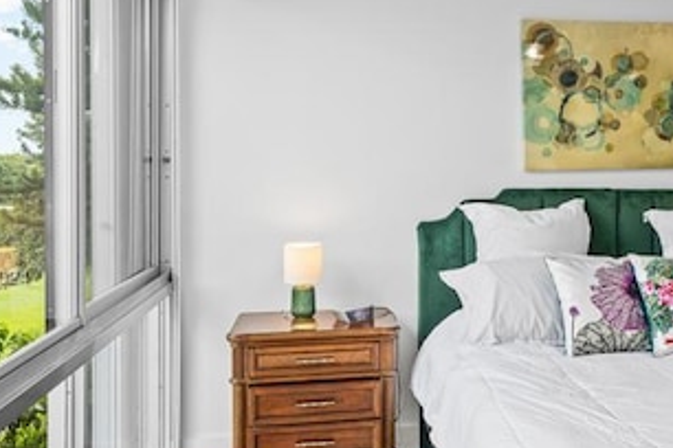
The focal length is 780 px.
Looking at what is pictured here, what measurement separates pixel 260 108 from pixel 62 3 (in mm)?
1479

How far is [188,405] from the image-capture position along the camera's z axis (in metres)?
3.77

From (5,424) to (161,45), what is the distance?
230cm

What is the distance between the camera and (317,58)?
3.79 m

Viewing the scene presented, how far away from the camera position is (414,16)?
12.5 feet

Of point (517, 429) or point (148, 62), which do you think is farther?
point (148, 62)

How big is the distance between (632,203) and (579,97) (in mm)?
587

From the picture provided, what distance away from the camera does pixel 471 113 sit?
381 cm

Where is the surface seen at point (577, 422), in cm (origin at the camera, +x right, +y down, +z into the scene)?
(65, 54, 201)

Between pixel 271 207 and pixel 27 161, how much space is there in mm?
1679

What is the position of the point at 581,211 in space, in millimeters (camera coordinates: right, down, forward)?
(1163, -59, 3603)

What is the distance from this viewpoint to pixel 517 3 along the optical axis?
382 centimetres

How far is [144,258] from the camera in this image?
352cm

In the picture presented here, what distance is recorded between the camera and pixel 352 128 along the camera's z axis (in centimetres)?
379

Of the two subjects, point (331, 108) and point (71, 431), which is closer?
point (71, 431)

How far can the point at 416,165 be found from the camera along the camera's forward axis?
3.80 m

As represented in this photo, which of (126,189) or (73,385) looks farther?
(126,189)

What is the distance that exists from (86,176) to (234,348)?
102 cm

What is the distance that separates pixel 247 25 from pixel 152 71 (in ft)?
1.60

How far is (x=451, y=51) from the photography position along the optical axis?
3810 millimetres

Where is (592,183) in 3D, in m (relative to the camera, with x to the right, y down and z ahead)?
(1.29, -0.21, 3.83)
